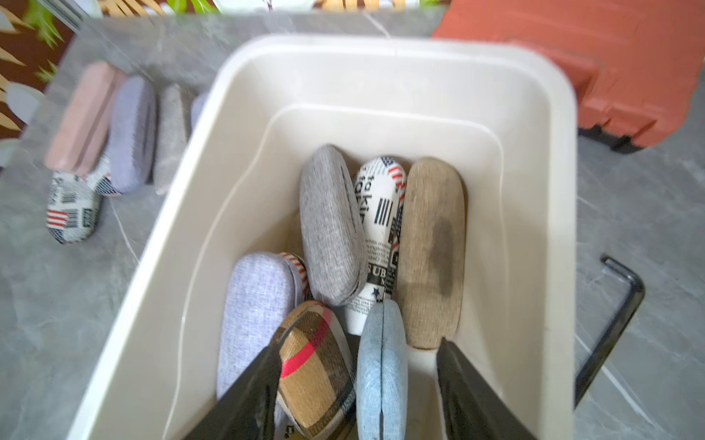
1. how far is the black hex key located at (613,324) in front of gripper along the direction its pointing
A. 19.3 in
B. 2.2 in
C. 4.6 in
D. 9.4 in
C. 4.6 in
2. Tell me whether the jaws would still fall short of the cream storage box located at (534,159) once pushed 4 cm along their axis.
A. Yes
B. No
A. Yes
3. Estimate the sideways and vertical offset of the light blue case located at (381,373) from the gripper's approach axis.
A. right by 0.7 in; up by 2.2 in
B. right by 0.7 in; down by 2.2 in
B. right by 0.7 in; down by 2.2 in
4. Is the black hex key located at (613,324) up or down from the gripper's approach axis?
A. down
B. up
A. down
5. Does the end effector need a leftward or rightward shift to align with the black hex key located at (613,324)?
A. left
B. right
B. right
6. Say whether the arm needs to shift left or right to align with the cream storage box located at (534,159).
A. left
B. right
B. right
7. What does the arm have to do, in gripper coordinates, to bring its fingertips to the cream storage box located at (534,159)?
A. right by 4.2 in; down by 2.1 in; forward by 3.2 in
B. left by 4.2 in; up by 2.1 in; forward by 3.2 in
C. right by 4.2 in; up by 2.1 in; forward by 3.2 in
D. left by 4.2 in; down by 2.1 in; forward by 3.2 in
C. right by 4.2 in; up by 2.1 in; forward by 3.2 in
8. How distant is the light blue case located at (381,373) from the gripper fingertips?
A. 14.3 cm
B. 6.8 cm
B. 6.8 cm
